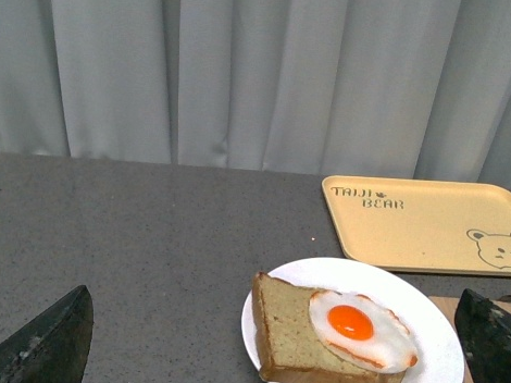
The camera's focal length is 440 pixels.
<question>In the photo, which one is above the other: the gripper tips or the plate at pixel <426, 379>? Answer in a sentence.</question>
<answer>The gripper tips appear above the plate at pixel <426, 379> in the photo.</answer>
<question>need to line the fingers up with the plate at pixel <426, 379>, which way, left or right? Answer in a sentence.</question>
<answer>To grasp the plate at pixel <426, 379>, the jaws have to slide right.</answer>
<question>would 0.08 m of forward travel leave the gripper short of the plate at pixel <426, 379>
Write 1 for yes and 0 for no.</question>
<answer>1</answer>
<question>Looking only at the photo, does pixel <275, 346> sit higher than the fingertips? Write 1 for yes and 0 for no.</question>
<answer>0.</answer>
